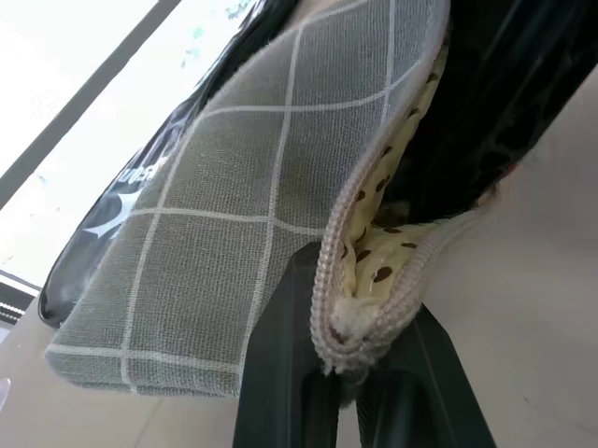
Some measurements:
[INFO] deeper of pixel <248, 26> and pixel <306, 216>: Pixel <248, 26>.
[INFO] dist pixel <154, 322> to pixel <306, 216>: 49 mm.
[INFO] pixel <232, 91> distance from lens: 133 mm.
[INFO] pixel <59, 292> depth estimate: 416 mm.
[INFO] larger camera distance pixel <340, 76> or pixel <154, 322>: Pixel <340, 76>.
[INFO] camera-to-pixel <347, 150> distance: 108 mm.
